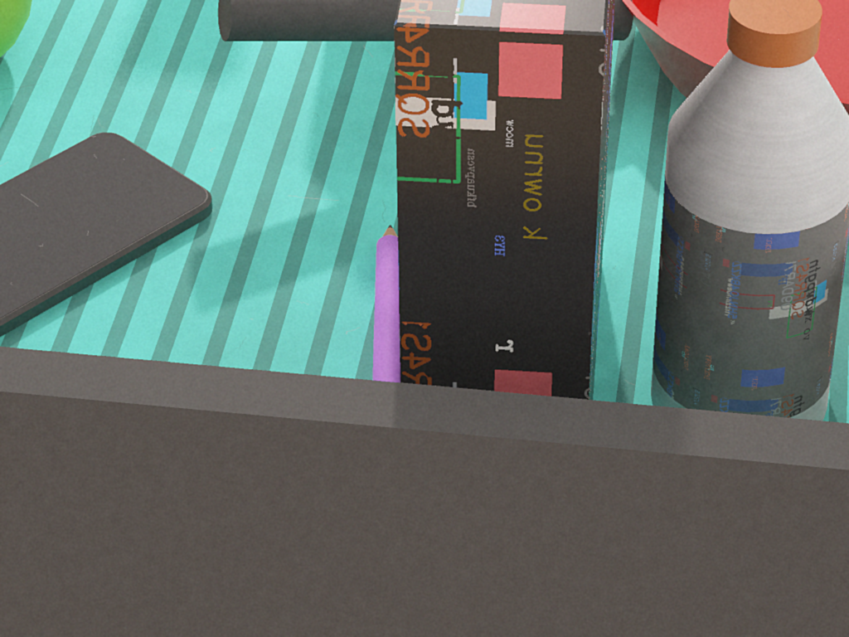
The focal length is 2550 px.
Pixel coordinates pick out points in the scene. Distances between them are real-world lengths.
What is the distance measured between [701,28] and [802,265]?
0.917ft

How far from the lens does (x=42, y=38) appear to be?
1.117 m

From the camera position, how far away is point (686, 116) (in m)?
0.850

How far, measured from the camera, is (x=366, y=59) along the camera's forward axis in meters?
1.102

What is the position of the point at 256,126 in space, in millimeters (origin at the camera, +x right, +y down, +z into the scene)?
(-70, -80, 1064)

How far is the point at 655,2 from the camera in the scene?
1122mm

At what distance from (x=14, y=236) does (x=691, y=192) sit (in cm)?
28.9

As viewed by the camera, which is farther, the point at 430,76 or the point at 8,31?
the point at 8,31

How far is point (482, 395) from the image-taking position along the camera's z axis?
2.464 feet

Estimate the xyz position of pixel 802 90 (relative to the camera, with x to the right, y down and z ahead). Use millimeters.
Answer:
(123, -74, 829)

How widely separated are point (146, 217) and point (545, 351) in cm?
25.7

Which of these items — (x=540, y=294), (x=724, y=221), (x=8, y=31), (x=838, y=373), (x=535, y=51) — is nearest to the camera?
(x=535, y=51)

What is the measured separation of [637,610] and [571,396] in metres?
0.075

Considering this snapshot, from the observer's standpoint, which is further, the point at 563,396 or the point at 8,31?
the point at 8,31

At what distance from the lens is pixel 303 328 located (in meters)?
0.962

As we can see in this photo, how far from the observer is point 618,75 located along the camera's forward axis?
3.580 feet

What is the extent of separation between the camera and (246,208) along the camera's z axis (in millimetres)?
1020

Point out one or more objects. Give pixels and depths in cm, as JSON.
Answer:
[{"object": "pen", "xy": [386, 310], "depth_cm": 95.3}, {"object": "bottle", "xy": [754, 225], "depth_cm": 84.1}]
